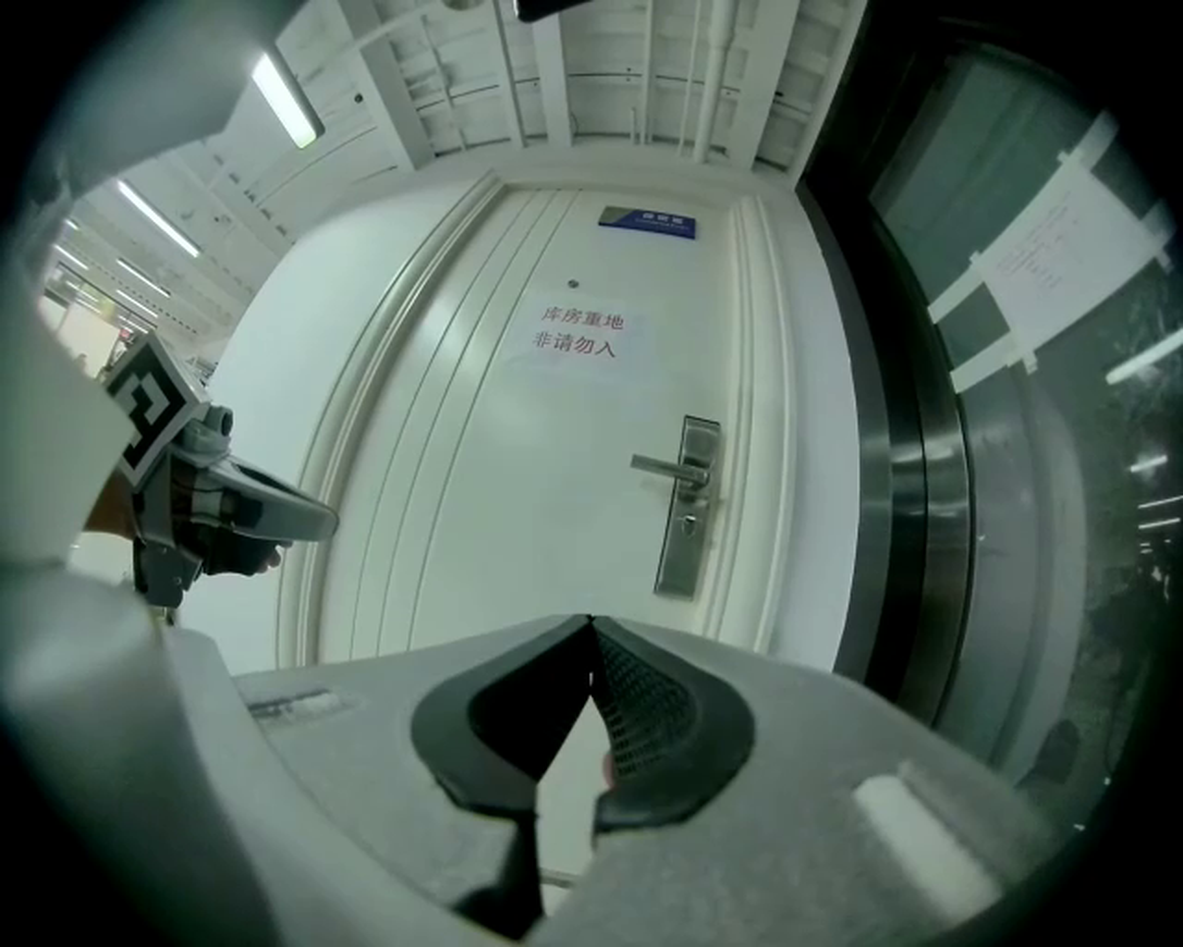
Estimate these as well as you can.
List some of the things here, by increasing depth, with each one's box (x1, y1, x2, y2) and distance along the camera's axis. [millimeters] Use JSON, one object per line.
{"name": "white door", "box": [320, 191, 738, 873], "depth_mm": 512}
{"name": "white paper sheet", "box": [499, 292, 654, 383], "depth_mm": 577}

